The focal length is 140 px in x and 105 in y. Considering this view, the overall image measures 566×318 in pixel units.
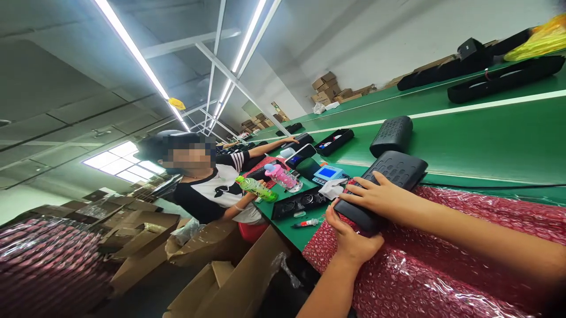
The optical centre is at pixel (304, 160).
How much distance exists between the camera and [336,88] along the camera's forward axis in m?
3.56

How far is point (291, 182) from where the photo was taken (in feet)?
1.85

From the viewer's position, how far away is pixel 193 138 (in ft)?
2.19

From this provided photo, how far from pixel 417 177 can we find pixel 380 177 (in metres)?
0.10

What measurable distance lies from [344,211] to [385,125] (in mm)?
465

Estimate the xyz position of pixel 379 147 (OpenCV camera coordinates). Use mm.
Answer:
(251, -60, 470)

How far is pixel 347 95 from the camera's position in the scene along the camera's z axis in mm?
3486

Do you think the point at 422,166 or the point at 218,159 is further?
the point at 218,159

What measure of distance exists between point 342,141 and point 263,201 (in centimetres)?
56.5

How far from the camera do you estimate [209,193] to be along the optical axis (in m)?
0.70

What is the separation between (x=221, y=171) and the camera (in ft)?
2.69

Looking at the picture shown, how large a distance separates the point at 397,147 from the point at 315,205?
36.5 cm

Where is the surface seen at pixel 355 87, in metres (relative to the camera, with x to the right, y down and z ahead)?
(1.430, -2.732, 3.910)

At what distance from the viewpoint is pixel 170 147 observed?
59.0 centimetres

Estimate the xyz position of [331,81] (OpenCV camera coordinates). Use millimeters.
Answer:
(642, -2527, 3330)

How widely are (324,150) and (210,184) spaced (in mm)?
628

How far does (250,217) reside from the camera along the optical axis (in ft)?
2.84

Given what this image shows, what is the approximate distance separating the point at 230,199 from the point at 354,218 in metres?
0.71

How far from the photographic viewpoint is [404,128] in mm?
495
